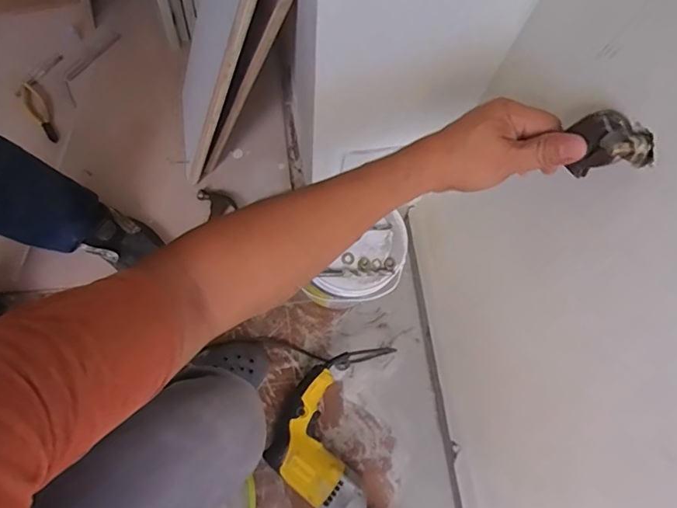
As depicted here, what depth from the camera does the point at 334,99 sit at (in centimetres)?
51.7

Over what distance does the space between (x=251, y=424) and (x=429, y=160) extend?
10.97 inches

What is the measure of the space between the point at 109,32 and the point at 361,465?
1004 mm

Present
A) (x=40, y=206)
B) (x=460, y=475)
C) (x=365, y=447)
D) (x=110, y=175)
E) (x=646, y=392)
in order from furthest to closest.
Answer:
(x=110, y=175) > (x=365, y=447) > (x=460, y=475) > (x=40, y=206) > (x=646, y=392)

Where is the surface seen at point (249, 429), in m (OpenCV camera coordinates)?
(-0.080, 0.158, 0.438)

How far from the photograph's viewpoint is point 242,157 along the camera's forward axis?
979mm

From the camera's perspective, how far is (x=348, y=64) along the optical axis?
47.9 cm

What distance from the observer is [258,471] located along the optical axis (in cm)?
84.7

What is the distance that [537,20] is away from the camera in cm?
44.6

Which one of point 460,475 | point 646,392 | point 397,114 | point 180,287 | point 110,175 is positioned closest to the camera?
point 180,287

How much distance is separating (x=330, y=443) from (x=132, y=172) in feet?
2.140

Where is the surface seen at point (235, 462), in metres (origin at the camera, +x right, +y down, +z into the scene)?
(-0.092, 0.187, 0.434)

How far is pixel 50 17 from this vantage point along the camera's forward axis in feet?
3.273

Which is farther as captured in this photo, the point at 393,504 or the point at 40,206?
the point at 393,504

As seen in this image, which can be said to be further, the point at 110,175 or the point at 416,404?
the point at 110,175

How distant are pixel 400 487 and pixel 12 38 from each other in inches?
46.25

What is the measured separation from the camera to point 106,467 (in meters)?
0.392

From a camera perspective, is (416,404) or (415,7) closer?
(415,7)

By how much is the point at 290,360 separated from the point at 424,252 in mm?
312

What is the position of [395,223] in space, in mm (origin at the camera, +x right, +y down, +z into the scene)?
(86, -47, 762)

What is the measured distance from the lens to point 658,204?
0.347 m

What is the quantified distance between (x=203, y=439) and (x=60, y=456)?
0.197 meters

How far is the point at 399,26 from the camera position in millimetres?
455
